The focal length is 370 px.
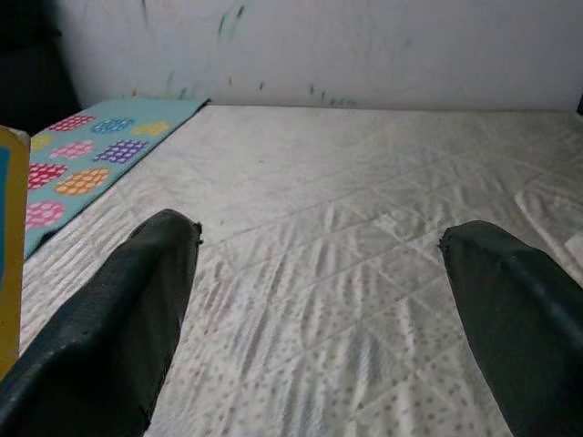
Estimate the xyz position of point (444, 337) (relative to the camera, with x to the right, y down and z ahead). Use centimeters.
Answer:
(20.7, 16.8, 50.7)

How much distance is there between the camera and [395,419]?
42.0 cm

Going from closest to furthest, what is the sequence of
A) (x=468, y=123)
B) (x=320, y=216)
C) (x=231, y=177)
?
(x=320, y=216)
(x=231, y=177)
(x=468, y=123)

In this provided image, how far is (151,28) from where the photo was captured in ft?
4.25

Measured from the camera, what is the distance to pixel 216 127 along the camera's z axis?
1.18 metres

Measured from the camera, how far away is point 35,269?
2.169 feet

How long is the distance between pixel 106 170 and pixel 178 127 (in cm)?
30.3

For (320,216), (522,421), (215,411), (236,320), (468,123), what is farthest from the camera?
(468,123)

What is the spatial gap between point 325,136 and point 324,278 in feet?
1.90

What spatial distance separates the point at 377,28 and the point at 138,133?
81.3 centimetres

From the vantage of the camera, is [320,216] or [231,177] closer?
[320,216]

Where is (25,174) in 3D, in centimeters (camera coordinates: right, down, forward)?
(-20.4, -3.1, 28.1)

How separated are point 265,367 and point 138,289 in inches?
17.91

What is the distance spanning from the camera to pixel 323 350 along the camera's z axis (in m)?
0.50

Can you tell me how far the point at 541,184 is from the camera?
81.8 cm

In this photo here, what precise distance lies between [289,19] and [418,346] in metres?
1.08

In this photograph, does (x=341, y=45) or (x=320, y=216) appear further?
(x=341, y=45)

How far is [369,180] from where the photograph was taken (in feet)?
2.83

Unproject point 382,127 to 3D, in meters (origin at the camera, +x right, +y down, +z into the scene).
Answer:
(0.270, -0.265, 1.117)

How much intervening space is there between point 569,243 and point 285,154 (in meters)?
0.65

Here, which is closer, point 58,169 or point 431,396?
point 431,396

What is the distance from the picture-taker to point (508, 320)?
0.07m

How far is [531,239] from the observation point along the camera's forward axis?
66.9 centimetres
